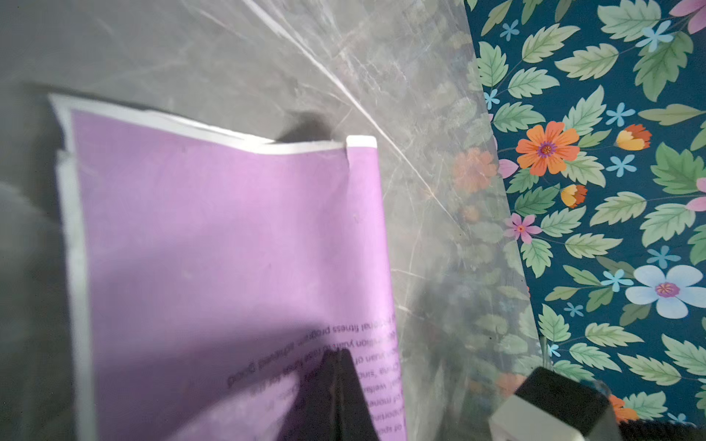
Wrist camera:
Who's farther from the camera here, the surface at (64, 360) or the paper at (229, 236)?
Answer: the paper at (229, 236)
